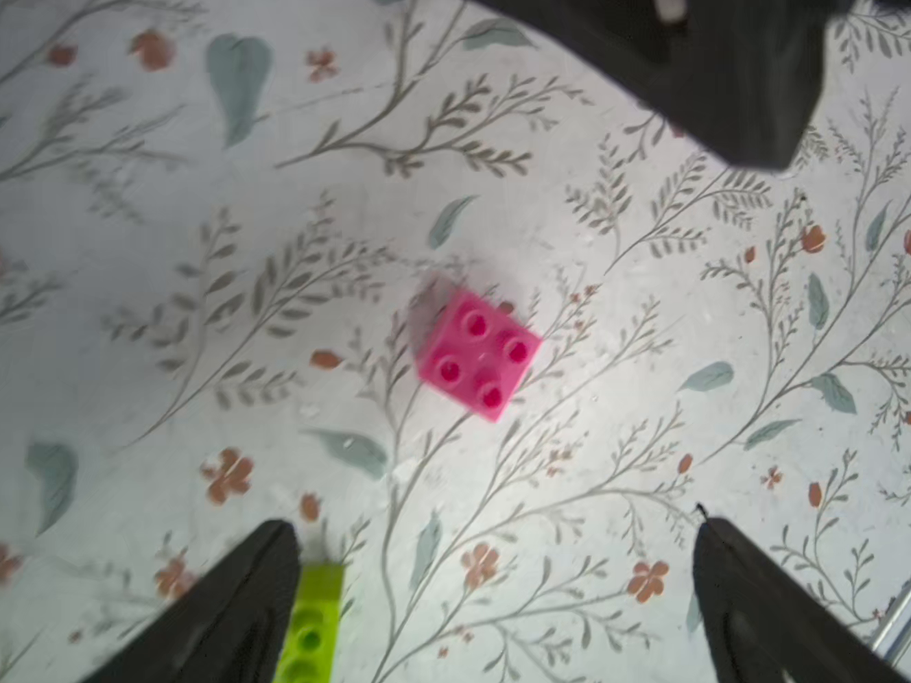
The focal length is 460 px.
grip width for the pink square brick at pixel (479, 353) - 1.4 in.
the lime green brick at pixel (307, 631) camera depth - 5.6 in.
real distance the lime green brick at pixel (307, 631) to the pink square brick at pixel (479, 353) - 3.7 in.
